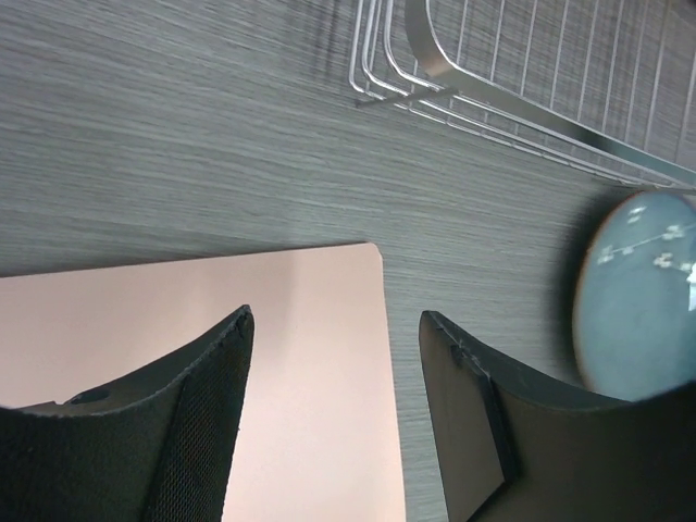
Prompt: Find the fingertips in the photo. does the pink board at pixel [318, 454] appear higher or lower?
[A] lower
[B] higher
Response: [A]

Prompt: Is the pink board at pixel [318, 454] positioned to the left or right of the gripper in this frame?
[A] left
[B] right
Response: [A]

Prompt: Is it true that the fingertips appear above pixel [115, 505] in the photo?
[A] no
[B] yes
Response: [B]

